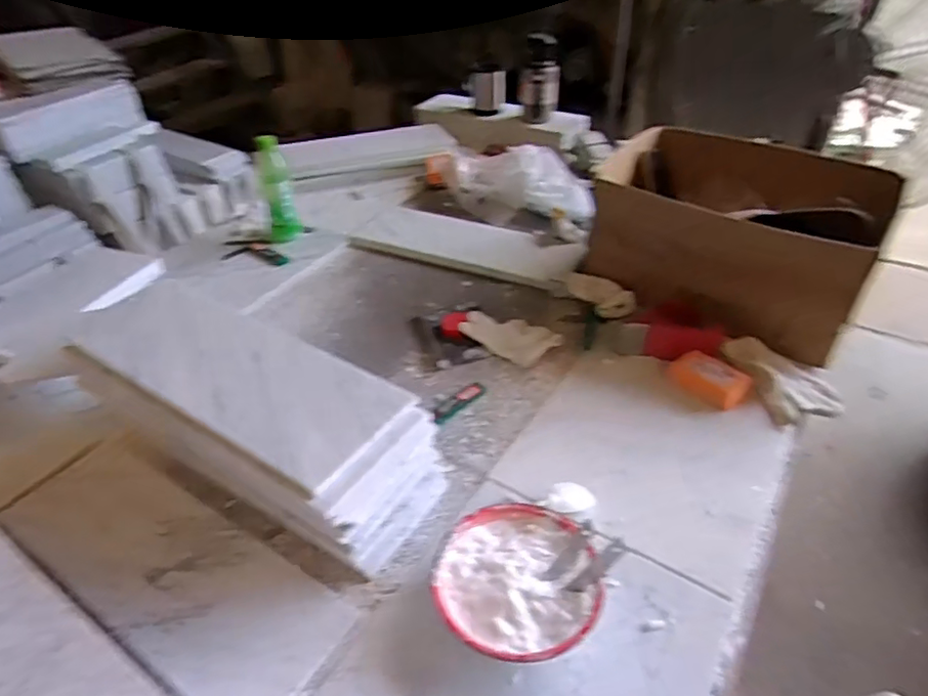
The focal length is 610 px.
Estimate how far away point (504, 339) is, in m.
0.971
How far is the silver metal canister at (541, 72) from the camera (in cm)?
167.1
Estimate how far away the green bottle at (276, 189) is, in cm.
124.6
